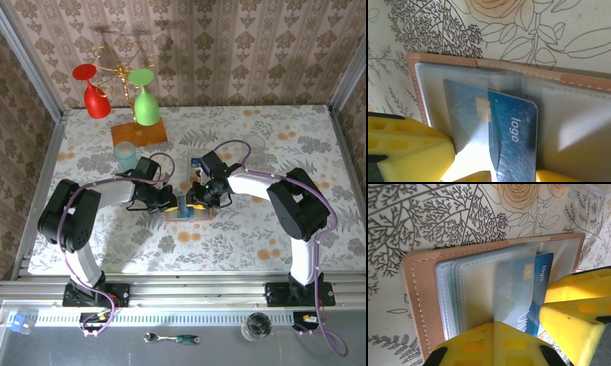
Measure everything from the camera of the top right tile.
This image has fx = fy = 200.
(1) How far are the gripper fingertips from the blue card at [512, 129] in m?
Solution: I estimate 0.025m.
